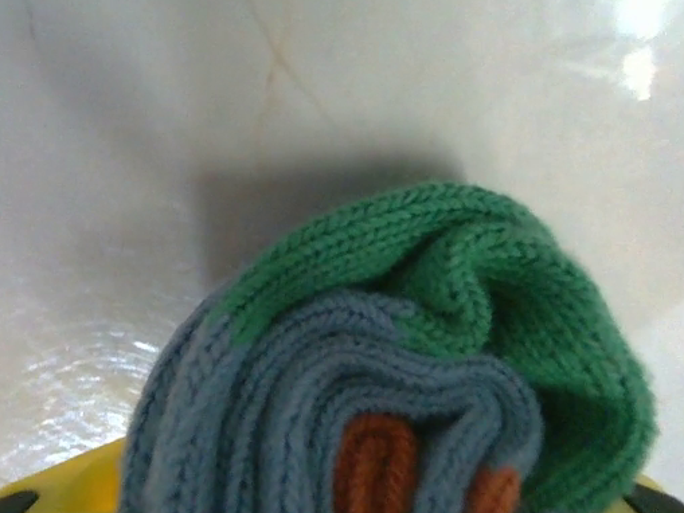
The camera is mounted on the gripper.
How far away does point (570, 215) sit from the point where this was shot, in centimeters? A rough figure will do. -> 7 centimeters
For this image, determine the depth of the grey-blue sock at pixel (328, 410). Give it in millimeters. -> 61 millimeters
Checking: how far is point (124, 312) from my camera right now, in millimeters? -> 71 millimeters
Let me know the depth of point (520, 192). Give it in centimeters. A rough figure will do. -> 6 centimeters
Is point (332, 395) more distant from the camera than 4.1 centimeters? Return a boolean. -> true
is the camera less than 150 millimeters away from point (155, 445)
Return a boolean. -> true
